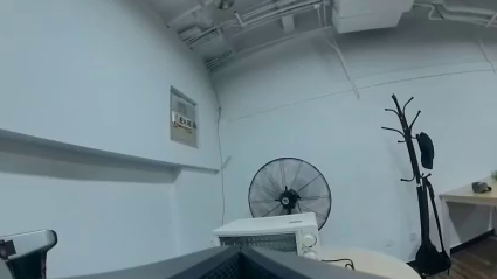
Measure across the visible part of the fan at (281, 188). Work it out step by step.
Actual span ~ 73.9 cm
Endpoints: (251, 184), (329, 196)
Span in pixels = sqrt((329 - 251)**2 + (196 - 184)**2) = 79 px
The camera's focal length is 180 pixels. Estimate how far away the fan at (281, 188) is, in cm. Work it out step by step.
Depth = focal length * actual span / span in pixels = 180 * 73.9 / 79 = 168.4 cm
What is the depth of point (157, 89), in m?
1.400
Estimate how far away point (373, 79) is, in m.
1.701
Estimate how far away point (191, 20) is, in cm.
171.8
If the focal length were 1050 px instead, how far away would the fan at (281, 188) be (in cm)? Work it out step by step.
Depth = focal length * actual span / span in pixels = 1050 * 73.9 / 79 = 982.2 cm
